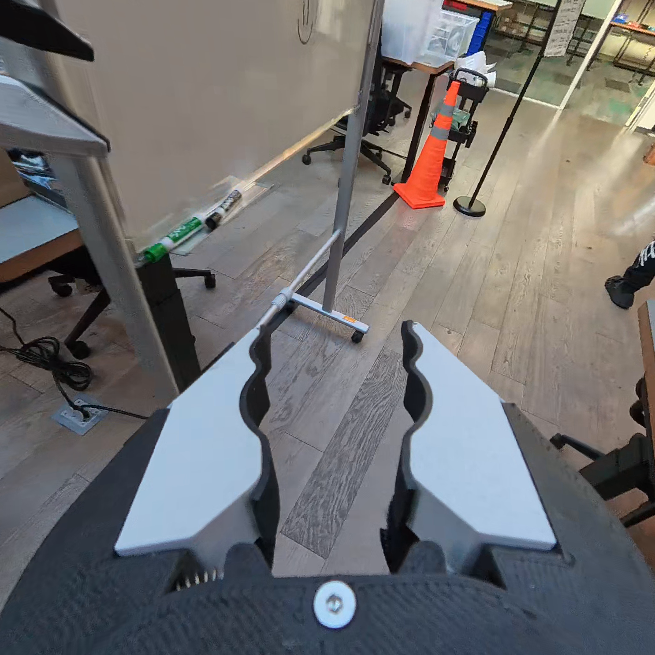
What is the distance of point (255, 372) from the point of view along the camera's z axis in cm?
10.4

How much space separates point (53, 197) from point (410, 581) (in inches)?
32.42

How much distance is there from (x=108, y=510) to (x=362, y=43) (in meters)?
1.153

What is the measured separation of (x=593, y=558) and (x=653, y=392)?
87.9cm

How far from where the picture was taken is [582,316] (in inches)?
76.95

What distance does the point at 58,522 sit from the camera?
0.064m

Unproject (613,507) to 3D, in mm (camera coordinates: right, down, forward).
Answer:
(1049, 666, 1190)

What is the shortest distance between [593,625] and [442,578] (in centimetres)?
2.2

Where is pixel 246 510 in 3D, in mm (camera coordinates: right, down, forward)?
(-15, 36, 66)

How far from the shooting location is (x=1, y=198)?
63.9 centimetres

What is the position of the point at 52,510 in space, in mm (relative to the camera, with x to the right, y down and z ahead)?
(-812, 556, 1045)

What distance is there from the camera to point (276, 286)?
1.841m

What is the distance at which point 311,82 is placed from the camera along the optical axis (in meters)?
0.769

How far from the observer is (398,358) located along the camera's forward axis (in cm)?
159.5

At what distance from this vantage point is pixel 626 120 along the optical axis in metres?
5.091

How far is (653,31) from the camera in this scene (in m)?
4.817
